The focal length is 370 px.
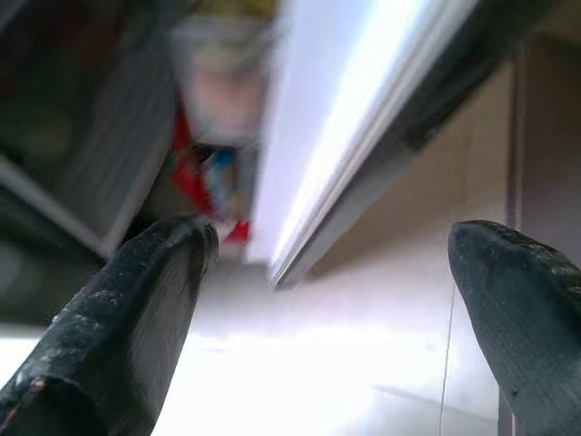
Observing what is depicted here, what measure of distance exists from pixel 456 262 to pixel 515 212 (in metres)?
0.917

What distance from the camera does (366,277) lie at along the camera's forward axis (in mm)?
820

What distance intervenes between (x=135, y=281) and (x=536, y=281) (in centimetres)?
7.3

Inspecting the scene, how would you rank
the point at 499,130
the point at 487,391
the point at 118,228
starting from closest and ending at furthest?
the point at 118,228 → the point at 487,391 → the point at 499,130

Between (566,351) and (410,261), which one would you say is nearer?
(566,351)

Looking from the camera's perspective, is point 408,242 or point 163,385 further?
point 408,242

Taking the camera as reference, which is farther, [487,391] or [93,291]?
[487,391]

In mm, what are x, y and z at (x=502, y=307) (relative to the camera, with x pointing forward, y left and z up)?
(77, -44, -20)

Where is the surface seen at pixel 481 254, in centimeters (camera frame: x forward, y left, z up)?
(8.5, -4.4, -1.0)

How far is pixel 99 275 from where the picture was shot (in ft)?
0.218

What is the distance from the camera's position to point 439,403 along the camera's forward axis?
2.440 ft

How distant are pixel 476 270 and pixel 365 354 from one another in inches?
28.91

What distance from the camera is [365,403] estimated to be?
0.721m

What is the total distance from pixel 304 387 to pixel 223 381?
0.514 ft

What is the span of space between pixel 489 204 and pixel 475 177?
0.242ft

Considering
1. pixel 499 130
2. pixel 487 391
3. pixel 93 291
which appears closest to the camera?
pixel 93 291

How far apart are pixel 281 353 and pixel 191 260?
699 millimetres

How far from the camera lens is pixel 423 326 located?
2.630 feet

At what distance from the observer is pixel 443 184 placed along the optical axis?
87.3 cm

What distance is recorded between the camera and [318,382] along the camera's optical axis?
72.1 centimetres

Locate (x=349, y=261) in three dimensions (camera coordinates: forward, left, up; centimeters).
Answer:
(82.5, -12.7, -10.8)

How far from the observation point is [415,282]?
0.834 m

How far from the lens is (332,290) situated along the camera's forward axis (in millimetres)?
796
